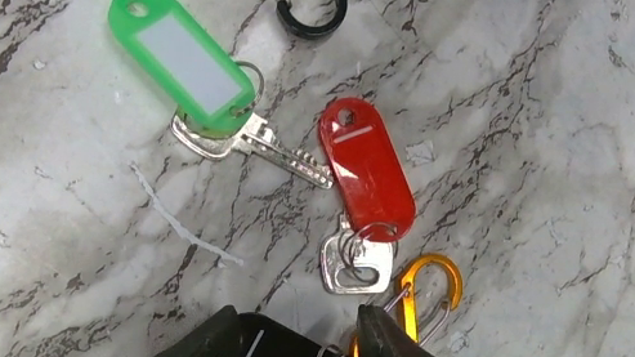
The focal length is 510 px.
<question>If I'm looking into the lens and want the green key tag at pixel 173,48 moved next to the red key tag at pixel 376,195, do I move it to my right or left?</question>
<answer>Left.</answer>
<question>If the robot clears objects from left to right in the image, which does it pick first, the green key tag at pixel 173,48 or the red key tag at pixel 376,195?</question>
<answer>The green key tag.</answer>
